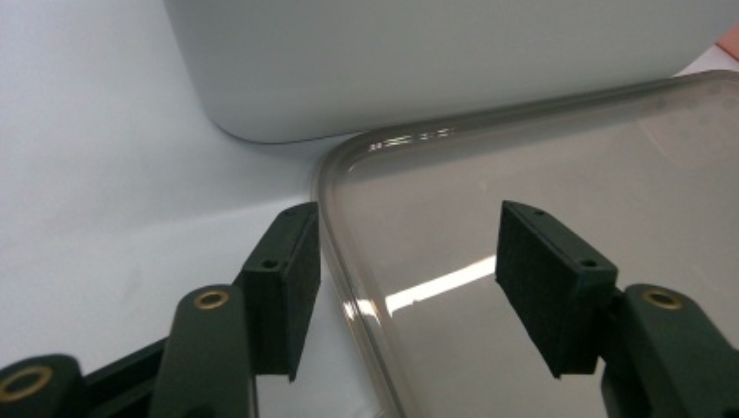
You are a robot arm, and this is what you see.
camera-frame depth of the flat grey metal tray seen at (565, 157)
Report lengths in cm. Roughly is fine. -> 18 centimeters
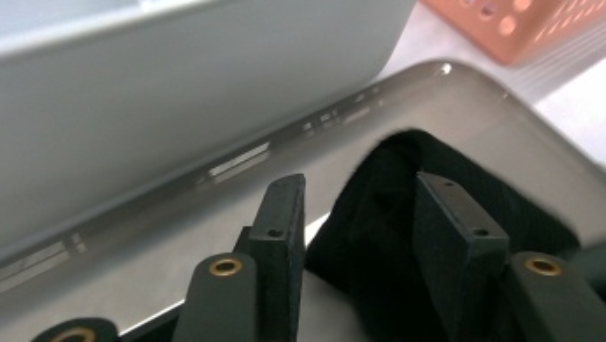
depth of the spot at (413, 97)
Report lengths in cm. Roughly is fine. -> 20 centimeters
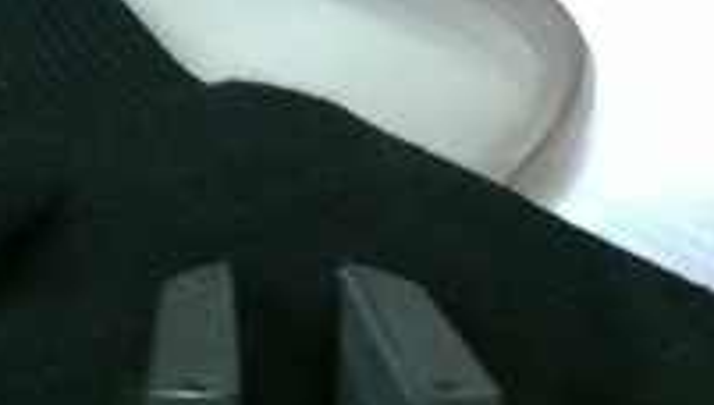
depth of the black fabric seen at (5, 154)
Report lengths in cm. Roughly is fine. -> 12 centimeters
